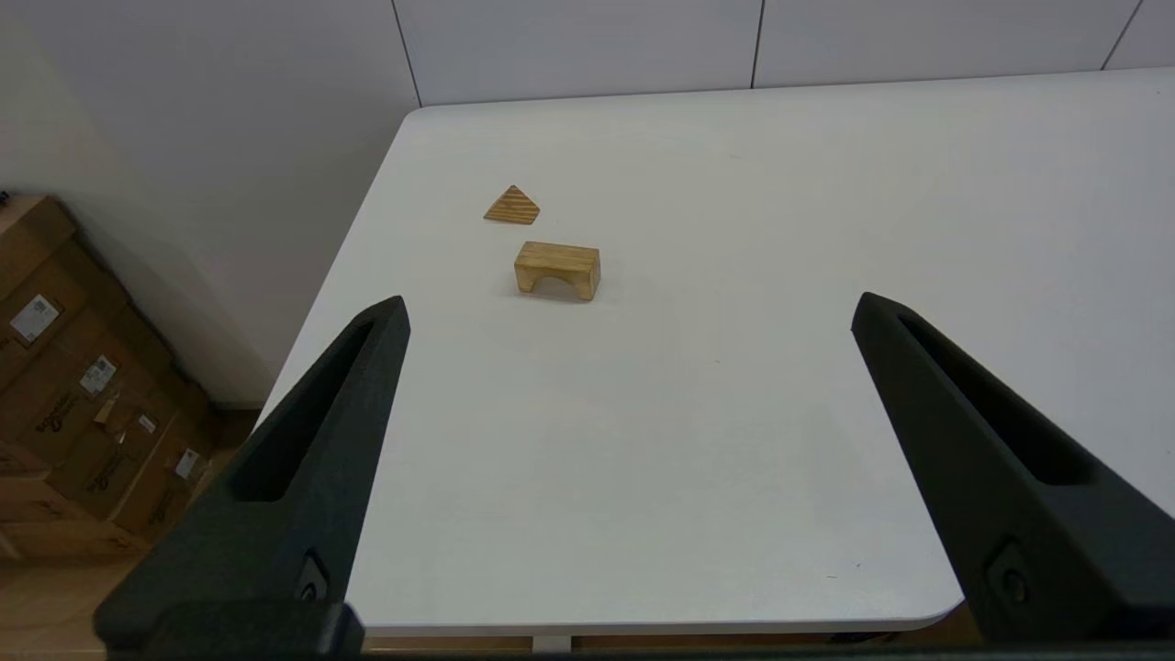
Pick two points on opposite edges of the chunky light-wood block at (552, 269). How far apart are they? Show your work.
Physical span ≈ 6.5 cm
Edges: (515, 265), (600, 275)
Span in pixels = sqrt((600 - 515)^2 + (275 - 265)^2) = 86 px
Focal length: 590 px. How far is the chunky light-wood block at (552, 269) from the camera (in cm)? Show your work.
Depth = focal length * physical span / span in pixels = 590 * 6.5 / 86 = 44.6 cm
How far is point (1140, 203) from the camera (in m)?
0.517
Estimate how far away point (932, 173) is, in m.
0.565
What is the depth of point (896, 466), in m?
0.352
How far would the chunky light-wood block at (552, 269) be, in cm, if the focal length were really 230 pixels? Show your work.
Depth = focal length * physical span / span in pixels = 230 * 6.5 / 86 = 17.4 cm
